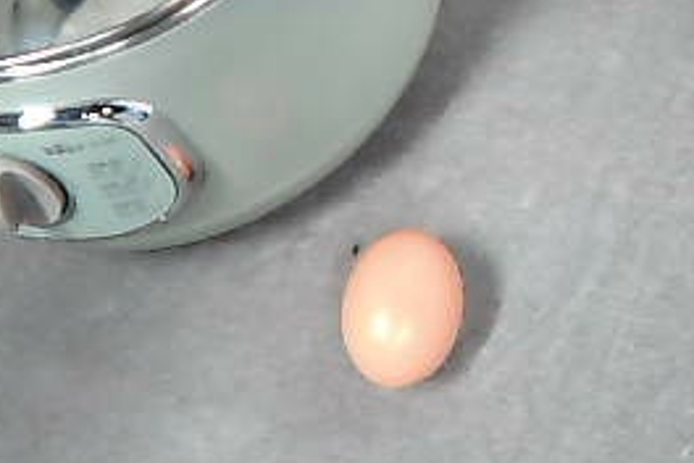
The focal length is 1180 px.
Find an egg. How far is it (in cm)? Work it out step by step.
Position in the image: (403, 301)
Edges: (403, 230), (403, 385)
Span in pixels = 385 − 230 = 155 px
Actual span ≈ 5.7 cm
Distance from the camera = focal length × actual span ÷ span in pixels = 1180 × 5.7 ÷ 155 = 43.4 cm
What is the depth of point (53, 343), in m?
0.478
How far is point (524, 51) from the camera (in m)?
0.495
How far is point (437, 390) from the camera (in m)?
0.429
